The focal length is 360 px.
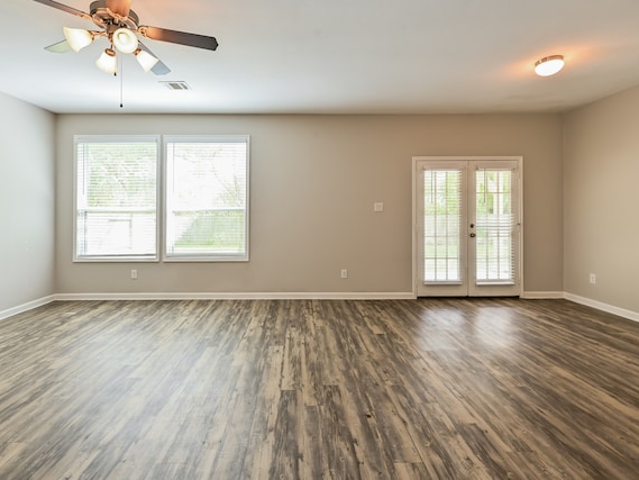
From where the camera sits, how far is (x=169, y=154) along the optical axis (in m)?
5.48

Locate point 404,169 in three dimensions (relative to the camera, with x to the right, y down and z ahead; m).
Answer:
(1.30, -1.08, 5.53)

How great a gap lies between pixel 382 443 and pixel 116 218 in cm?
510

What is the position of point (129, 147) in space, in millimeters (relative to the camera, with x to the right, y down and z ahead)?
(-2851, -1385, 5487)

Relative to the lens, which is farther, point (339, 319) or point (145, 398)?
point (339, 319)

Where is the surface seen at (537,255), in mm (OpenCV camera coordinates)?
(3334, 239, 5536)

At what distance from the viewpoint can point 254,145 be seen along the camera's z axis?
5.50 metres

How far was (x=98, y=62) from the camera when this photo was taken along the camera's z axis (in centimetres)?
263

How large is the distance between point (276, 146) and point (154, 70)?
2.77 meters

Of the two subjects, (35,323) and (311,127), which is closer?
(35,323)

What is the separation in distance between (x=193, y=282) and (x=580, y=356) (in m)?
4.81

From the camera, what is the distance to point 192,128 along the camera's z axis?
5.51m

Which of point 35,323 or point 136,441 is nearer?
point 136,441

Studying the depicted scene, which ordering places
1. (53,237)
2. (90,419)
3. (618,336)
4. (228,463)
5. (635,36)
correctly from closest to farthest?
1. (228,463)
2. (90,419)
3. (635,36)
4. (618,336)
5. (53,237)

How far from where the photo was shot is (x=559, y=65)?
3.54 metres

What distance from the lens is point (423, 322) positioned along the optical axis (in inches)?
168

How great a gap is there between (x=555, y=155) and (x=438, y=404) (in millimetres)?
4885

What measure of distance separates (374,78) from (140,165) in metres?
3.66

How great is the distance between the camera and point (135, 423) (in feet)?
6.93

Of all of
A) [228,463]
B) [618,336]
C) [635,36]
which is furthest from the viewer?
[618,336]

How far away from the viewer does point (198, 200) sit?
18.0 feet

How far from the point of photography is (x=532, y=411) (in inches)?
87.3

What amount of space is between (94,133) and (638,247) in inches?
293
